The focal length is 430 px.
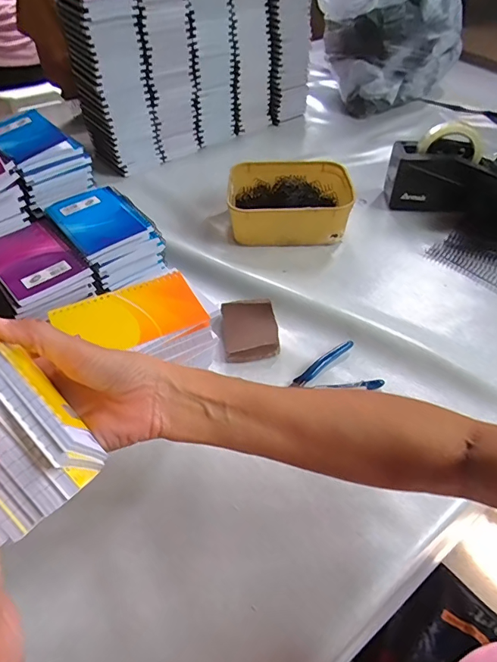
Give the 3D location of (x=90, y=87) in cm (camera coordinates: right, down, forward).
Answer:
(-27.9, -43.1, 75.3)

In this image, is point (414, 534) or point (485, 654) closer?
point (414, 534)

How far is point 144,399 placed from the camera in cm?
28.1

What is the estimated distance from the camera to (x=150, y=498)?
0.396 meters

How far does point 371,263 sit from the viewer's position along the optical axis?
0.659 metres

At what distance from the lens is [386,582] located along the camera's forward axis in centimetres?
35.0

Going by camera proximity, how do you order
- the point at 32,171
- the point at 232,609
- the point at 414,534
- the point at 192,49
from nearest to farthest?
the point at 232,609 → the point at 414,534 → the point at 32,171 → the point at 192,49

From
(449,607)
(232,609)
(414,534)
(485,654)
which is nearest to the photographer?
(232,609)

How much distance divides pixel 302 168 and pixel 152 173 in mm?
326

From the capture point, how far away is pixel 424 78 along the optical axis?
1072 millimetres

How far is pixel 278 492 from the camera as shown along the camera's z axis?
15.70 inches

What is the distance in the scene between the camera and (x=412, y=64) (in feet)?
3.323

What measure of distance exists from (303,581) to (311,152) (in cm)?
89.2

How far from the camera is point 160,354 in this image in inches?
14.74

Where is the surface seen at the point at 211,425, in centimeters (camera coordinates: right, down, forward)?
(-2.5, 6.5, 29.4)

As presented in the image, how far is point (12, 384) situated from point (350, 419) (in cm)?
21.0

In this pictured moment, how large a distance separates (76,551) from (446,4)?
1.280 metres

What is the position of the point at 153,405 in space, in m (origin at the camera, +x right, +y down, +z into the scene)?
(-0.063, 0.050, 0.283)

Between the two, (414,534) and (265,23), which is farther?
(265,23)

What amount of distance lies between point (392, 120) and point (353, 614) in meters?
1.043

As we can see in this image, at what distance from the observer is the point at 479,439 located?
29.9 cm

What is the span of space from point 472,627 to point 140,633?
1.125 ft

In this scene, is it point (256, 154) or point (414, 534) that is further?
point (256, 154)
